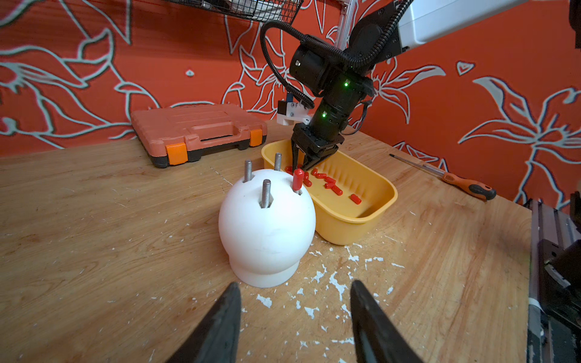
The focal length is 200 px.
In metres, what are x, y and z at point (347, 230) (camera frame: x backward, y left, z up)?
(-0.284, -0.075, -0.071)

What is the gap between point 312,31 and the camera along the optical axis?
0.73 metres

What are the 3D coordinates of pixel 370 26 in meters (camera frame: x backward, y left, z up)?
(-0.271, -0.101, 0.186)

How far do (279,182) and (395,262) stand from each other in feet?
0.73

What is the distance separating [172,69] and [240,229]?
0.49 metres

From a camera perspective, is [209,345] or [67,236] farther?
[67,236]

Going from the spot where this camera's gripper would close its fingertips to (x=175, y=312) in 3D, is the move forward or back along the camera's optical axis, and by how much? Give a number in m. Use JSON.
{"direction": "forward", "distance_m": 0.117}

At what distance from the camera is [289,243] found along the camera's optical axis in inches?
8.11

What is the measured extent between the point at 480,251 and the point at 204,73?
28.21 inches

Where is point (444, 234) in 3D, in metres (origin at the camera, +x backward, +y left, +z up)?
(-0.374, -0.277, -0.102)

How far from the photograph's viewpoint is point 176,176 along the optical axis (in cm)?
39.3

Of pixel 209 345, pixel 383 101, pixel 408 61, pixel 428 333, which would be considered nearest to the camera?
pixel 209 345

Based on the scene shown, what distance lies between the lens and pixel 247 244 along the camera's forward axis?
19.9 cm

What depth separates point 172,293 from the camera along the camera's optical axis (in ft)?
0.74

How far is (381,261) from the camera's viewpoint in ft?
1.00

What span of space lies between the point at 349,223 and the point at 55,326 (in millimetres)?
317

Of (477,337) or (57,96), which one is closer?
(477,337)

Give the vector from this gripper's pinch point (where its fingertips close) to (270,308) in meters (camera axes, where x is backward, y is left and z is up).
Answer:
(-0.134, 0.027, -0.090)

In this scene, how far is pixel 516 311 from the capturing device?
273mm

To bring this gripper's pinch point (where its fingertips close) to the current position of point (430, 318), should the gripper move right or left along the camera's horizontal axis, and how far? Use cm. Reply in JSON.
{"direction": "right", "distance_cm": 16.6}

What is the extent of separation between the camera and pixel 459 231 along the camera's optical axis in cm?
38.8

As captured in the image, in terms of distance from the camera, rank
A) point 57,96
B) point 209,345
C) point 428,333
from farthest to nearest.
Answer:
point 57,96 → point 428,333 → point 209,345

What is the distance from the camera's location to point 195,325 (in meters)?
0.21

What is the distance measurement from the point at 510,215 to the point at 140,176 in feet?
2.56

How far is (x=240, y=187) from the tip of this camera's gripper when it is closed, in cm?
14.1

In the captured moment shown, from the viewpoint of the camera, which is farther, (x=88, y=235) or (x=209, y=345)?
(x=88, y=235)

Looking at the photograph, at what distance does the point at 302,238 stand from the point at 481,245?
367mm
